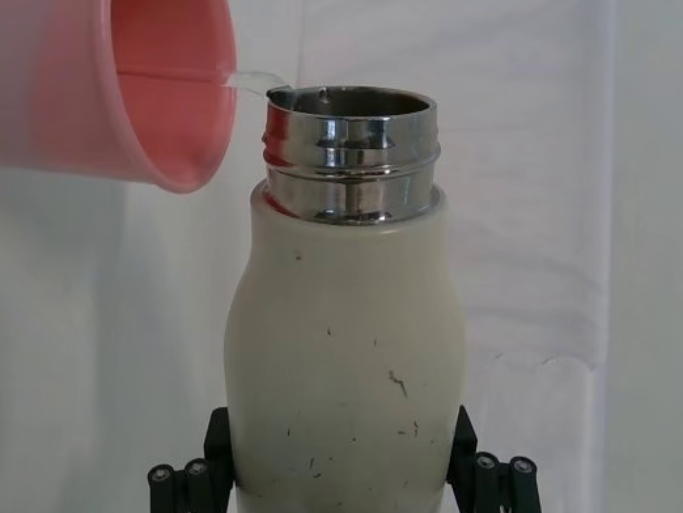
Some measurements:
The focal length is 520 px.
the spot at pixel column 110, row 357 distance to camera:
8.9 inches
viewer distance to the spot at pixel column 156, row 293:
10.3 inches
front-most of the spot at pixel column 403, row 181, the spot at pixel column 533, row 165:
The spot at pixel column 403, row 181
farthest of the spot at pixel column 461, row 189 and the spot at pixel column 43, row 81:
The spot at pixel column 461, row 189
